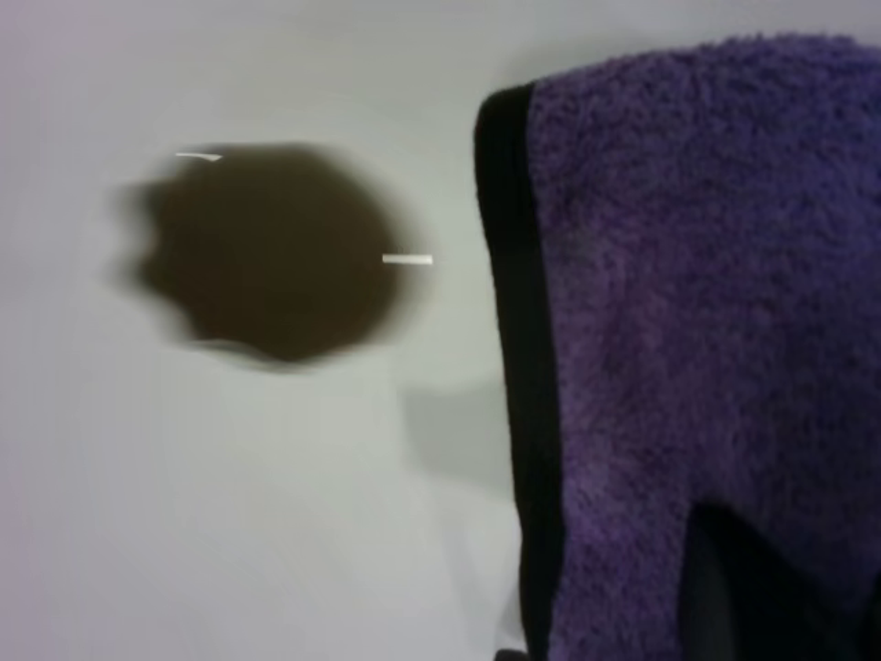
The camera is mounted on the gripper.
**Question:** If this photo were printed on thin paper and viewed through the back against a light, would the rag appear to the right or left of the stain?
(A) right (B) left
**Answer:** B

**Question:** Camera's view: is leftward or rightward the way to push the rag so it ends up touching the stain?
(A) leftward (B) rightward
**Answer:** A

**Question:** In a camera coordinate system whose z axis points into the scene, would the rag sit at a higher z than the stain?
(A) no (B) yes
**Answer:** A

**Question:** Is it false that the stain is closer to the camera than the rag?
(A) yes (B) no
**Answer:** A

